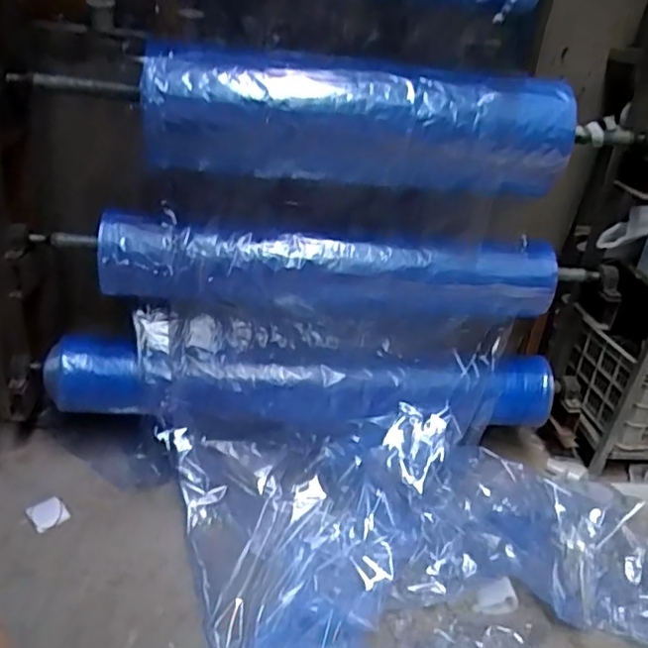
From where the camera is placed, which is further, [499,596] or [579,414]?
[579,414]

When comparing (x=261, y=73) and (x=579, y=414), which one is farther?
(x=579, y=414)

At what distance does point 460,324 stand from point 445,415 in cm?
28.5

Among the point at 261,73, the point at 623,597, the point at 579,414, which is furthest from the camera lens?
the point at 579,414

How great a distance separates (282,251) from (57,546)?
37.65 inches

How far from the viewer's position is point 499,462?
1.867m

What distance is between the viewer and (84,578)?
1.521 meters

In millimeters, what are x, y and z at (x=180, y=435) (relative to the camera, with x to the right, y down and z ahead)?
(-393, 306, 1699)

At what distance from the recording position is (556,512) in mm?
1696

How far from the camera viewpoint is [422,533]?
5.412ft

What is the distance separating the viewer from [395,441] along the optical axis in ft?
5.777

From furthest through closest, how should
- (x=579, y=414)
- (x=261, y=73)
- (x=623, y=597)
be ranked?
(x=579, y=414) > (x=623, y=597) > (x=261, y=73)

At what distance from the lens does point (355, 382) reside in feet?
5.799

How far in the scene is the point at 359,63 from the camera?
1.343 meters

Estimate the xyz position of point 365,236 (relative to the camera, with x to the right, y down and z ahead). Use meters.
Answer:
(0.107, -0.228, 1.605)

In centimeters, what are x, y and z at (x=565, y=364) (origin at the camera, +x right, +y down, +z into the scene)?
(84.7, 14.1, 217.2)

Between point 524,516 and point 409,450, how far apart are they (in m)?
0.348

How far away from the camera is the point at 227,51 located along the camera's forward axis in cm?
148.2

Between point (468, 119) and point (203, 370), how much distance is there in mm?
963

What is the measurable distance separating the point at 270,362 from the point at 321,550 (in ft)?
1.747

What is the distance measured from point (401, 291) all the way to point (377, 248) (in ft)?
0.508

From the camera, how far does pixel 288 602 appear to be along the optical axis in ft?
4.582

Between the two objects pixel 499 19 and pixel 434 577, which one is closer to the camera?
pixel 499 19
